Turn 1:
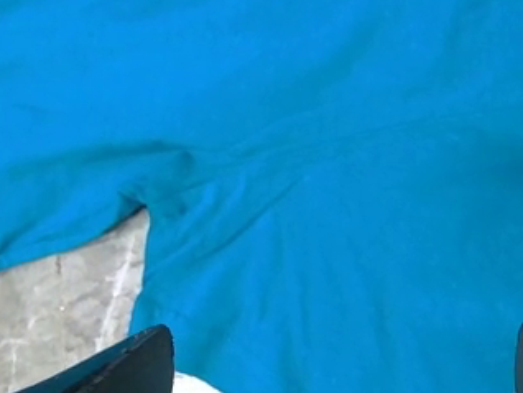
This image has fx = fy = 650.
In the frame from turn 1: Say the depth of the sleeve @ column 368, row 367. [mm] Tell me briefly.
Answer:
I'd estimate 265 millimeters.
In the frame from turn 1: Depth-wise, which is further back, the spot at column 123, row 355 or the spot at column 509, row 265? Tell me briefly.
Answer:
The spot at column 509, row 265 sits farther back.
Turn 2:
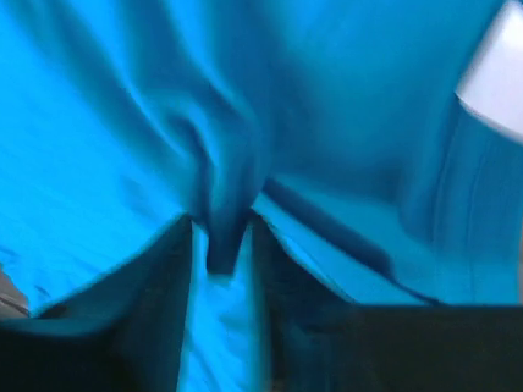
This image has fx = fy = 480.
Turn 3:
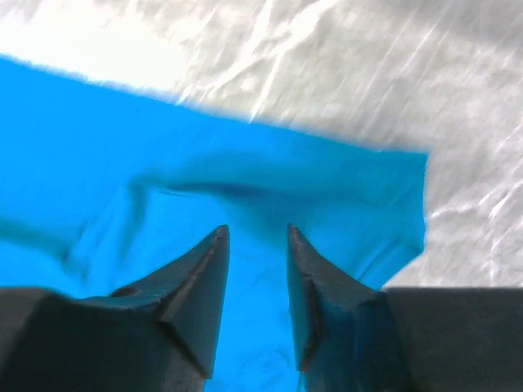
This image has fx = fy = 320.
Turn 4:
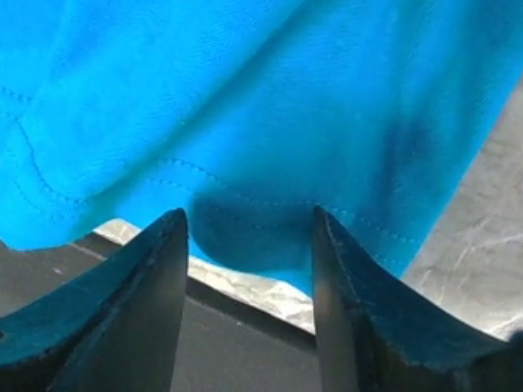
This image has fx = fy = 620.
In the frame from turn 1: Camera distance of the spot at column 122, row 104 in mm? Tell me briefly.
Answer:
323 millimeters from the camera.
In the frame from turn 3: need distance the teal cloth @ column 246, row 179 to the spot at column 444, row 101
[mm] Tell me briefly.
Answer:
Straight line: 157 millimeters.
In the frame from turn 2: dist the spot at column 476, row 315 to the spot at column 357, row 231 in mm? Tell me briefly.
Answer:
Estimated: 131 millimeters.
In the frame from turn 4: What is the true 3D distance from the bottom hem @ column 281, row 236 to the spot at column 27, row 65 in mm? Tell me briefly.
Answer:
The distance is about 76 millimeters.
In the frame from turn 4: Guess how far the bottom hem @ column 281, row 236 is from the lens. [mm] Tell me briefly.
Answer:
154 millimeters.
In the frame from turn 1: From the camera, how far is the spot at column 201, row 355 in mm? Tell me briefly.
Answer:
I'd say 299 millimeters.
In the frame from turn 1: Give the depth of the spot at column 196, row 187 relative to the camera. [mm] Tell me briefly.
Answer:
Close to 304 millimeters.
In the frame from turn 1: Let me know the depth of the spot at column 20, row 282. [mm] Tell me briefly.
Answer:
354 millimeters, roughly.
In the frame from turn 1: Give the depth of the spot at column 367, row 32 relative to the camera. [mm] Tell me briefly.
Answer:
Around 270 millimeters.
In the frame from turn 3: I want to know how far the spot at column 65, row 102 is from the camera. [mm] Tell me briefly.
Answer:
It's 207 millimeters away.
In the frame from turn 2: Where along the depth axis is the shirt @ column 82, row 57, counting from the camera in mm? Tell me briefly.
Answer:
Roughly 172 millimeters.
